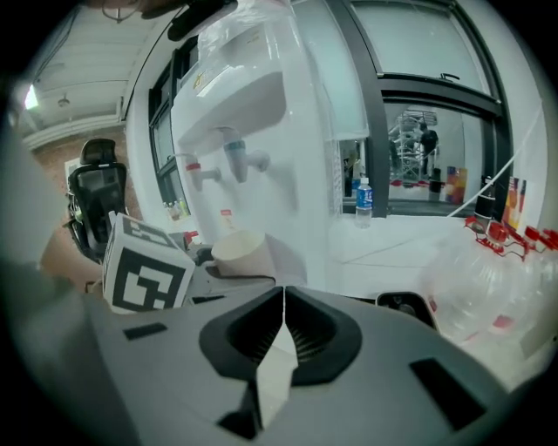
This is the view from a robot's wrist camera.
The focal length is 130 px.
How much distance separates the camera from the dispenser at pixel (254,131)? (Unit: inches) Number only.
6.2
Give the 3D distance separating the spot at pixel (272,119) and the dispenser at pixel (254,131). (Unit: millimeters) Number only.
31
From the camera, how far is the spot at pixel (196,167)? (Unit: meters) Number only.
0.182
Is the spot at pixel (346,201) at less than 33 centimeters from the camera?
no
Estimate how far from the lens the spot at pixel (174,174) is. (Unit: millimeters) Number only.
1390
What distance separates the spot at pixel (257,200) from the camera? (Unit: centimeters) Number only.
20.5
